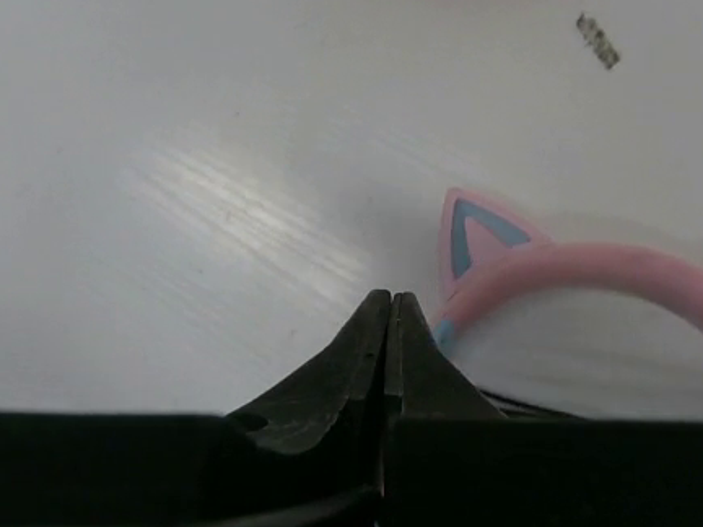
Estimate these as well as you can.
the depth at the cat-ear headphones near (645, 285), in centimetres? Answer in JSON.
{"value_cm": 26.7}

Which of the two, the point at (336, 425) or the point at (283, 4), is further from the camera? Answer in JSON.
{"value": "point at (283, 4)"}

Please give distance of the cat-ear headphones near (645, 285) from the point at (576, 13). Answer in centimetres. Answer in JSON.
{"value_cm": 14.0}

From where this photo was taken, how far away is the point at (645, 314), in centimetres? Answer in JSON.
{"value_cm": 27.8}

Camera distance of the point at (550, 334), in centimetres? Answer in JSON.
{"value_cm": 28.2}

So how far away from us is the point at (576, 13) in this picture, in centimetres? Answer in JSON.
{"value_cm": 30.2}

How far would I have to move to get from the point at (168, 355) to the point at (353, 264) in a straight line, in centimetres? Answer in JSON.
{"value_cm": 9.4}

